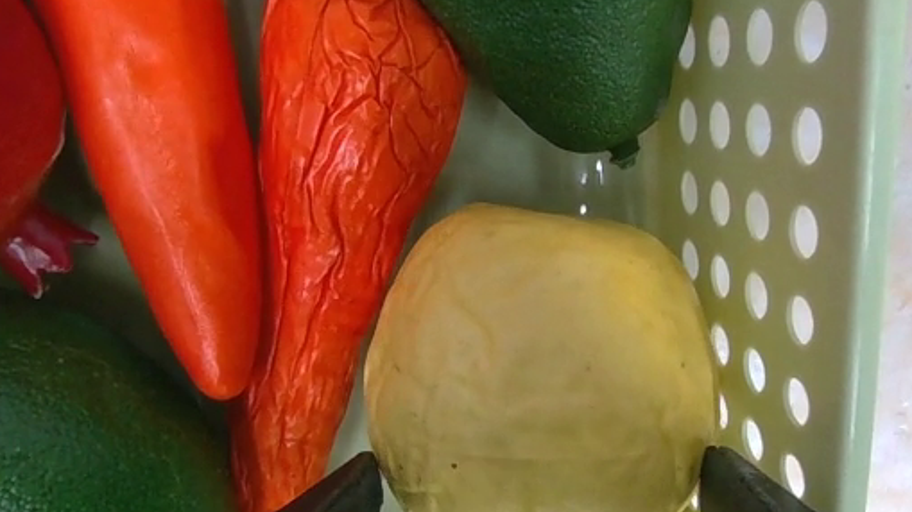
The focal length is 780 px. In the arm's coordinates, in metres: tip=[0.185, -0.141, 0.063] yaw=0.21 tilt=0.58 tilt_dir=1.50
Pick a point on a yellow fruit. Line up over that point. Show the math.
Yellow fruit: at (533, 349)
Where the gripper would land: (544, 467)
Gap right in the image ≈ -0.005 m
Gap up in the image ≈ 0.028 m
Image right, in the arm's axes = (cos(yaw), sin(yaw)) = (cos(0.21), sin(0.21)) = (0.978, 0.208)
Image up, in the arm's axes = (-sin(yaw), cos(yaw)) = (-0.208, 0.978)
Move = gap right × image right + gap up × image up = -0.005 × (0.978, 0.208) + 0.028 × (-0.208, 0.978) = (-0.011, 0.026) m
Goal = tip + move = (0.185, -0.141) + (-0.011, 0.026) = (0.174, -0.115) m
Distance to move = √((-0.011)² + 0.026²) = 0.028 m
Lined up already (within 0.02 m)? 0.028 ≥ 0.02, so no
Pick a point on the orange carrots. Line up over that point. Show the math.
Orange carrots: at (239, 206)
Where the gripper would land: (544, 467)
Gap right in the image ≈ -0.055 m
Gap up in the image ≈ 0.049 m
Image right, in the arm's axes = (cos(yaw), sin(yaw)) = (cos(0.21), sin(0.21)) = (0.978, 0.208)
Image up, in the arm's axes = (-sin(yaw), cos(yaw)) = (-0.208, 0.978)
Move = gap right × image right + gap up × image up = -0.055 × (0.978, 0.208) + 0.049 × (-0.208, 0.978) = (-0.064, 0.036) m
Goal = tip + move = (0.185, -0.141) + (-0.064, 0.036) = (0.121, -0.105) m
Distance to move = √((-0.064)² + 0.036²) = 0.073 m
Lined up already (within 0.02 m)? 0.073 ≥ 0.02, so no
